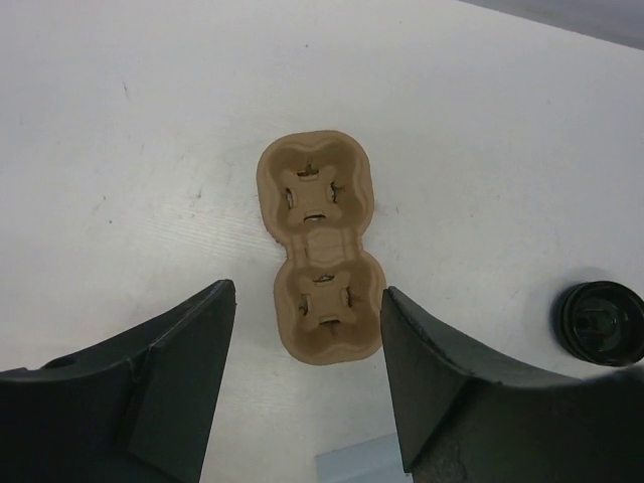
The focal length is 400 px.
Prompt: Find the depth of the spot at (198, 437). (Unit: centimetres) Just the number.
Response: 10.9

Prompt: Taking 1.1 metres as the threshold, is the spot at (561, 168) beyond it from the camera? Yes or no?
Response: no

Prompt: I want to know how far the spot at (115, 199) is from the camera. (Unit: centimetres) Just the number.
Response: 40.8

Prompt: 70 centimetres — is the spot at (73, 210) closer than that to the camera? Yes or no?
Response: yes

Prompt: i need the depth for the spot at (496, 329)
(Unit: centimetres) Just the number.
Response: 45.0

